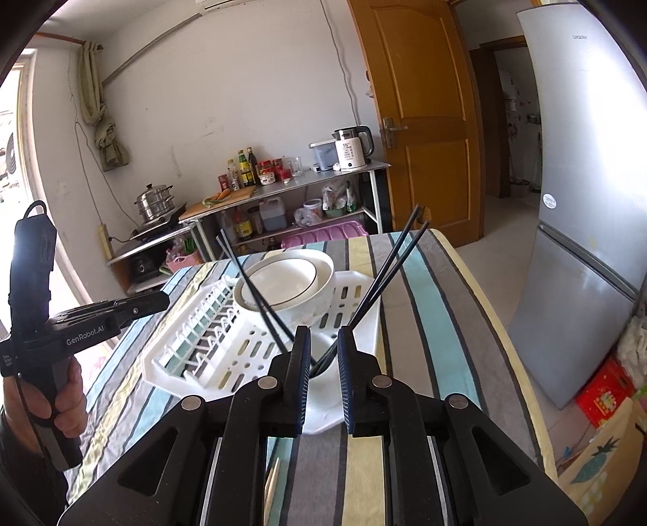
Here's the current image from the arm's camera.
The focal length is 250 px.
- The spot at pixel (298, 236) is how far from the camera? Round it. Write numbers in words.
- one hundred fifty-two centimetres
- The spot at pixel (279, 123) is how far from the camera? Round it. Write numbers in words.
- one hundred thirty-three centimetres
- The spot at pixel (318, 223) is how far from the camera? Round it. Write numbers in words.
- one hundred fifty centimetres
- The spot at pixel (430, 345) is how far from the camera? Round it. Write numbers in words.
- twenty-eight centimetres
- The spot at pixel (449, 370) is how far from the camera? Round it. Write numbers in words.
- twenty-four centimetres
